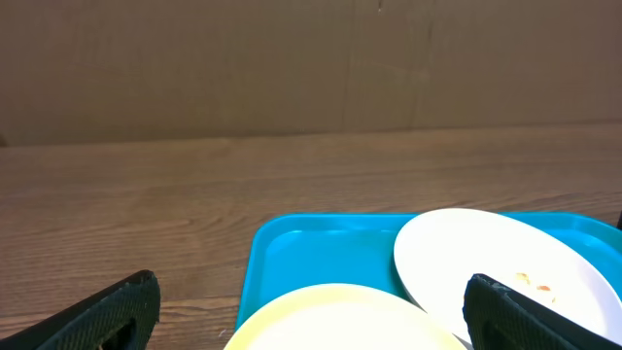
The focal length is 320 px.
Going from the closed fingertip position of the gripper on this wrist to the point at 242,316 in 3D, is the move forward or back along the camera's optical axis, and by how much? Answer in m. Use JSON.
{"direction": "forward", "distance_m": 0.156}

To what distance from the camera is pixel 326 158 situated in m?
0.531

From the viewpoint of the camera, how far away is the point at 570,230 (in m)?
0.371

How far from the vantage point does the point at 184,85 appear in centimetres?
54.9

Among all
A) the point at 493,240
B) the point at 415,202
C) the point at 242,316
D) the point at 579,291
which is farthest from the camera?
the point at 415,202

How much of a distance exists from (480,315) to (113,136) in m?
0.663

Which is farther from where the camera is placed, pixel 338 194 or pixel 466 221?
pixel 338 194

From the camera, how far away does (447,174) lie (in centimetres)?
49.0

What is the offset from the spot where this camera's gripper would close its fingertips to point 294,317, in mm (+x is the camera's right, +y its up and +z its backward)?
(-13, -77, -152)

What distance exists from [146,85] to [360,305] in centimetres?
50.8

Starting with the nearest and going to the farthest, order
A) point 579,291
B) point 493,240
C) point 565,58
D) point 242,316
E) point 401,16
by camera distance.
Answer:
point 242,316
point 579,291
point 493,240
point 401,16
point 565,58

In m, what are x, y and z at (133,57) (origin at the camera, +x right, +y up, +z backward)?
(-0.297, 0.196, -0.518)

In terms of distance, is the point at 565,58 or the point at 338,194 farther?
the point at 565,58

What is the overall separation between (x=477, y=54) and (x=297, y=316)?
57.2 centimetres

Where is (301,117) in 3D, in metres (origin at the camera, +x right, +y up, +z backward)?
(-0.021, 0.112, -0.602)

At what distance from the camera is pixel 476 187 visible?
0.459 metres

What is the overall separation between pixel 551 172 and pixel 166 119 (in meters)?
0.663

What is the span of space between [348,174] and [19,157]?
1.800ft

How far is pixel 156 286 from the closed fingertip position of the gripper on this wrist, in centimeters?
4.6

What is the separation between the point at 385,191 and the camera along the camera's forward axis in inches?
17.57

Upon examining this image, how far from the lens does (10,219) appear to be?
0.383 meters

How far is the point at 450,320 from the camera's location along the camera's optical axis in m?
0.262

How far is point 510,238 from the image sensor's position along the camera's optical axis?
345mm

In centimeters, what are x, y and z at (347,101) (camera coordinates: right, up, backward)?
(6.6, 14.1, -59.7)

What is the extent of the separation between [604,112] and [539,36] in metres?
0.270

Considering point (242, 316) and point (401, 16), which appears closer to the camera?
point (242, 316)

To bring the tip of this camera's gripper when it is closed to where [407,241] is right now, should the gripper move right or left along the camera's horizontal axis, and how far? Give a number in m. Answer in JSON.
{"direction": "right", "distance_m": 0.098}
